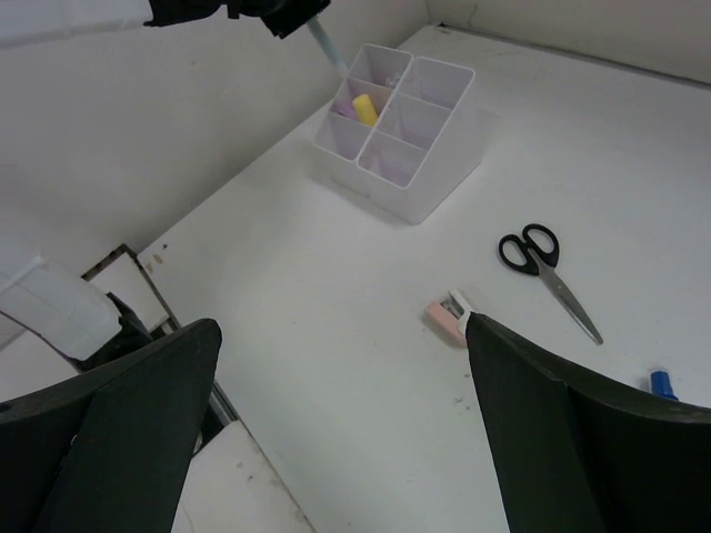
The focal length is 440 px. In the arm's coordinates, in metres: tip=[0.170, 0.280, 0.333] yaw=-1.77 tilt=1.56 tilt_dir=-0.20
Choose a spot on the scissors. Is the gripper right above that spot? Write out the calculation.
Scissors: pixel (541, 263)
Going straight down, the gripper lands at: (460, 505)
Gap right in the picture ≈ 0.126 m
Gap up in the picture ≈ 0.229 m
Picture right, in the arm's axes = (cos(yaw), sin(yaw)) = (cos(-1.77), sin(-1.77)) = (-0.198, -0.980)
Picture up, in the arm's axes = (-sin(yaw), cos(yaw)) = (0.980, -0.198)
Move = gap right × picture right + gap up × picture up = 0.126 × (-0.198, -0.980) + 0.229 × (0.980, -0.198) = (0.199, -0.169) m
New position = tip + move = (0.170, 0.280) + (0.199, -0.169) = (0.369, 0.111) m
Length of the move = √(0.199² + (-0.169)²) = 0.261 m
Lined up (within 0.02 m)? 0.261 ≥ 0.02, so no
